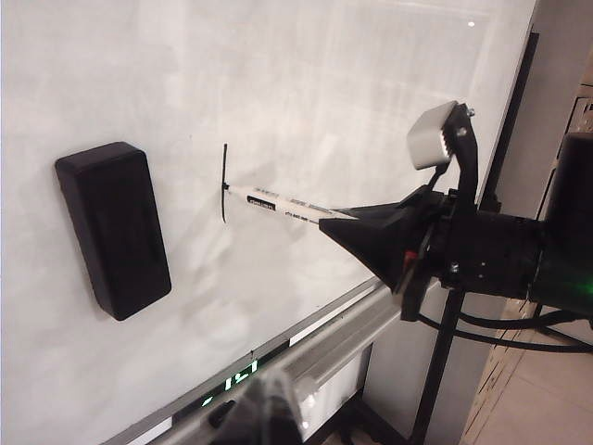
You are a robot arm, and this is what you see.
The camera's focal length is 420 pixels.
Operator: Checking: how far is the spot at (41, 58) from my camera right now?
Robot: 9.4 inches
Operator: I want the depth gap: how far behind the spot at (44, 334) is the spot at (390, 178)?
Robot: 13.5 inches
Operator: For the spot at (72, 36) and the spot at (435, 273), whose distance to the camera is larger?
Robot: the spot at (435, 273)
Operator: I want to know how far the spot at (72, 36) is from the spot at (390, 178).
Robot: 18.9 inches
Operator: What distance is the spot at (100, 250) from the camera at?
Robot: 11.2 inches
